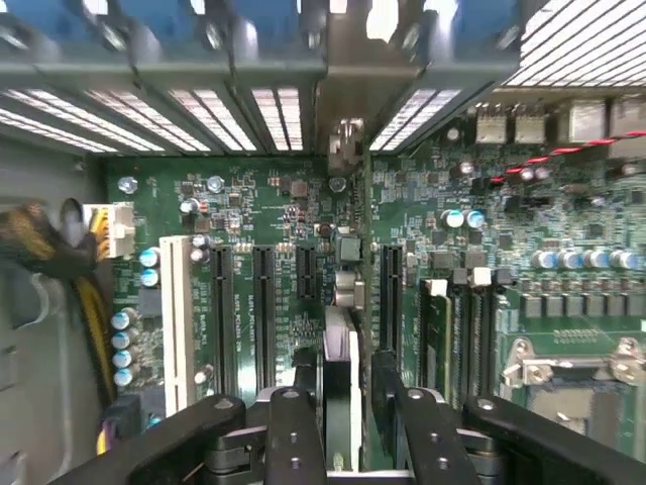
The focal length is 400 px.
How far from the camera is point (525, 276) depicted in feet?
0.647

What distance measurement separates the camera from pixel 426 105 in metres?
0.112

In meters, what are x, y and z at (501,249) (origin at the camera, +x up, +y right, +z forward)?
(-0.001, 0.089, 0.196)

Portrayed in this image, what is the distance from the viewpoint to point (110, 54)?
81 mm

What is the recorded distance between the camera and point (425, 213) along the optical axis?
0.194 metres

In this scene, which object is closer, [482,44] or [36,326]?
[482,44]

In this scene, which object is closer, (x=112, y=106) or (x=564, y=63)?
(x=112, y=106)

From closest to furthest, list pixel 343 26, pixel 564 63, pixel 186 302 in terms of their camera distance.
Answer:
pixel 343 26
pixel 564 63
pixel 186 302

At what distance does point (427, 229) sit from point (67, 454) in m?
0.188

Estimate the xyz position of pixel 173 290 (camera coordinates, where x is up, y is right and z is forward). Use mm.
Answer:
(-20, -68, 182)

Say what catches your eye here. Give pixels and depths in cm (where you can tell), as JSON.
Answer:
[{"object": "CPU socket", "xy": [575, 368], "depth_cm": 19.8}, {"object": "gpu", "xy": [341, 349]}]

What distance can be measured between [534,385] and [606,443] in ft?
0.164

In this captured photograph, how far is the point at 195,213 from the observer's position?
19.0cm

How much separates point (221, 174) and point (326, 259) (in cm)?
6.5

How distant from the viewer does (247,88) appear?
9.5cm

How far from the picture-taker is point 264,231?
7.57 inches

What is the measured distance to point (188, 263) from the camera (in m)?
0.186

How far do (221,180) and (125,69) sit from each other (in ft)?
0.354
